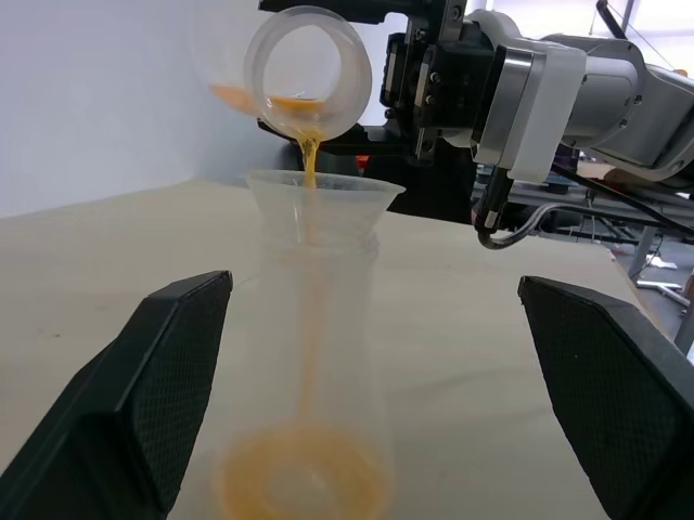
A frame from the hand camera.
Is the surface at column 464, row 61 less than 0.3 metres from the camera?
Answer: Yes.
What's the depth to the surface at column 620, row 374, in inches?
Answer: Maybe 2.6 inches.
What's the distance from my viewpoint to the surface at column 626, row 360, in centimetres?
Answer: 6.6 centimetres, roughly.
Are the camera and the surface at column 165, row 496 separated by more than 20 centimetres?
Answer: No.
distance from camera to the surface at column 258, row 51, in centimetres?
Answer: About 15.9 centimetres from the camera.
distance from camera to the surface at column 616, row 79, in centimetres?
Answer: 19.4 centimetres from the camera.
